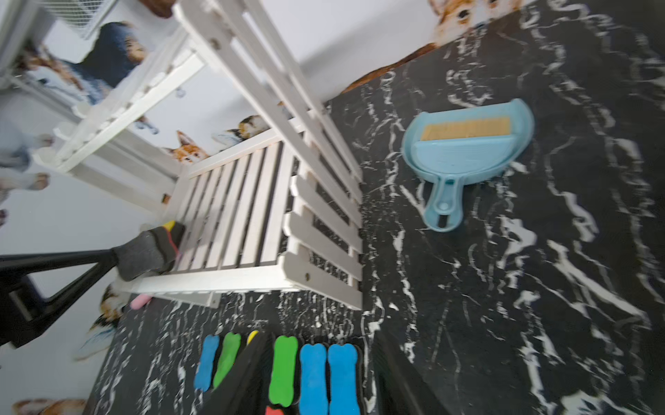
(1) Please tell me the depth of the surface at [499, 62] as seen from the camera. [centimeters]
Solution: 35.3 centimetres
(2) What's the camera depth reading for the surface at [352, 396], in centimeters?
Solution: 26.1 centimetres
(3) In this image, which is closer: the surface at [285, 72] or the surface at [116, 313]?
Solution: The surface at [285, 72]
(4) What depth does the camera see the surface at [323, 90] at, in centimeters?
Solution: 56.0 centimetres
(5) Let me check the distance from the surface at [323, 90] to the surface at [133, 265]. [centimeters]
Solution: 49.1 centimetres
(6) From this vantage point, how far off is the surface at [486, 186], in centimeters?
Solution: 28.8 centimetres
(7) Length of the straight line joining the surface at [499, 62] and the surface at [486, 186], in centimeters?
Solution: 20.4 centimetres
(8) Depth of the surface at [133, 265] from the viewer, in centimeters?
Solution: 26.6 centimetres
